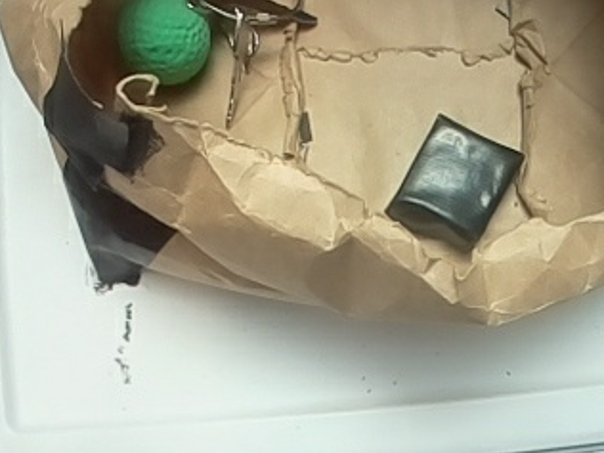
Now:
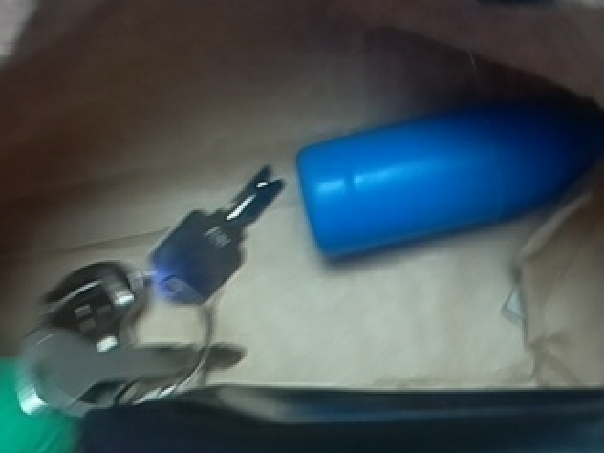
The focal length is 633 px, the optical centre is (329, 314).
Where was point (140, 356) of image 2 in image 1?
[258, 1]
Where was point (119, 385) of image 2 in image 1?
[245, 18]
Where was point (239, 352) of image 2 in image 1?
[318, 20]
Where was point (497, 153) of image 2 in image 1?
out of view
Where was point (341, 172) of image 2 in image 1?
out of view
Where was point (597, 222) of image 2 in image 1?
out of view
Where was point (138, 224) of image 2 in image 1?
out of view
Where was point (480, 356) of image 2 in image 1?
[478, 36]
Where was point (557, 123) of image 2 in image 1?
out of view
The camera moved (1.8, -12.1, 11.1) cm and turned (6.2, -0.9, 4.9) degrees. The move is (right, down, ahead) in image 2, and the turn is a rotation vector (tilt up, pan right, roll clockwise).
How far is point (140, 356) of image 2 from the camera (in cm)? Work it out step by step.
In image 1: (258, 1)
Lens distortion: small
With the camera's turn undone = (258, 1) rotated by (-6.2, 0.9, -4.9) degrees = (249, 89)
Disparity in y = 89 - 356 = -267 px
Pixels from centre = 89 - 314 = -225 px
Depth = (focal length · move down - pixels from centre · move ahead) / disparity = (633 · (-12.1) - (-225) · 11.1) / (-267) = (-7659.3 - (-2497.5)) / (-267) = -5161.8 / (-267) = 19.3 cm
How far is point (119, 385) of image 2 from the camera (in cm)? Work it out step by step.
In image 1: (245, 18)
Lens distortion: small
With the camera's turn undone = (245, 18) rotated by (-6.2, 0.9, -4.9) degrees = (237, 106)
Disparity in y = 106 - 385 = -279 px
Pixels from centre = 106 - 314 = -208 px
Depth = (focal length · move down - pixels from centre · move ahead) / disparity = (633 · (-12.1) - (-208) · 11.1) / (-279) = (-7659.3 - (-2308.8)) / (-279) = -5350.5 / (-279) = 19.2 cm
